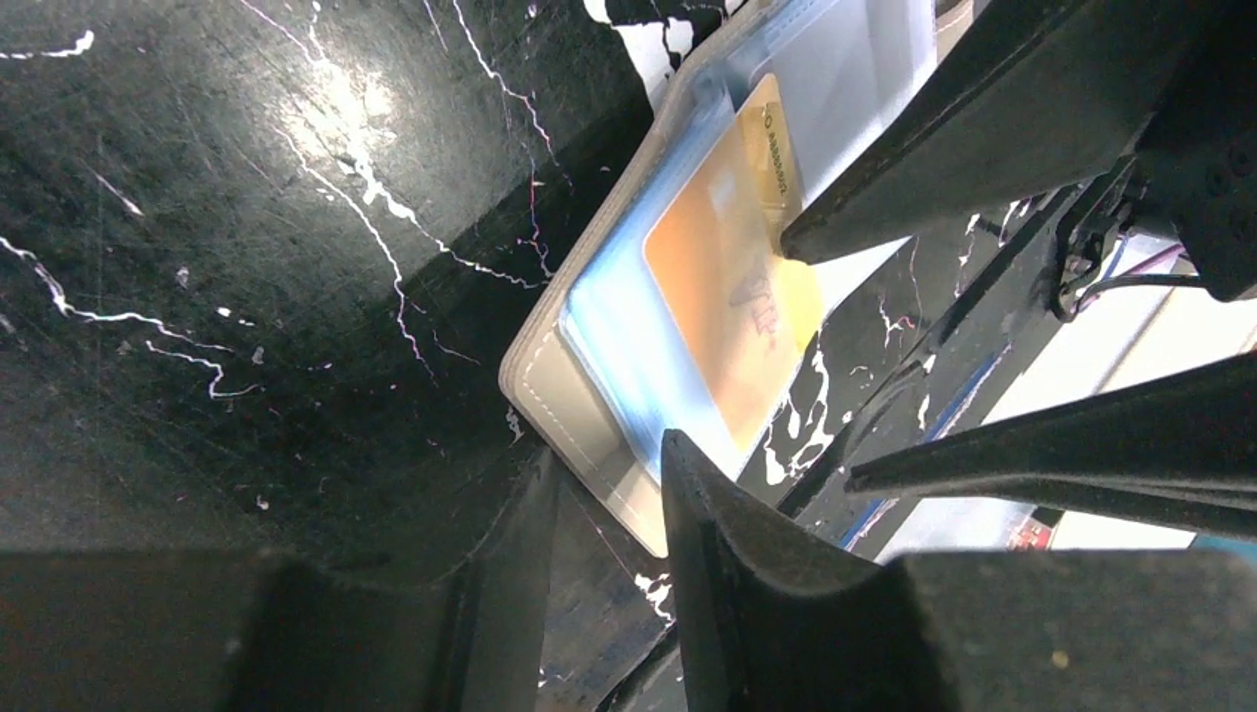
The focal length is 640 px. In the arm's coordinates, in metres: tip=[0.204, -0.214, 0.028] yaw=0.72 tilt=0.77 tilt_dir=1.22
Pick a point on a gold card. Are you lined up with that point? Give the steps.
Gold card: at (740, 292)
Spot straight below the gripper: (606, 438)
Error right in the picture: about 0.041 m
Error up in the picture: about 0.025 m
Picture right, in the arm's axes = (cos(yaw), sin(yaw)) = (cos(0.72), sin(0.72)) = (0.752, 0.659)
Picture up, in the arm's axes = (-sin(yaw), cos(yaw)) = (-0.659, 0.752)
Move = error right * picture right + error up * picture up = 0.041 * (0.752, 0.659) + 0.025 * (-0.659, 0.752) = (0.014, 0.046) m
Goal = tip + move = (0.204, -0.214) + (0.014, 0.046) = (0.218, -0.168) m
Distance to move = sqrt(0.014^2 + 0.046^2) = 0.048 m
Lined up (within 0.02 m)? 0.048 >= 0.02, so no
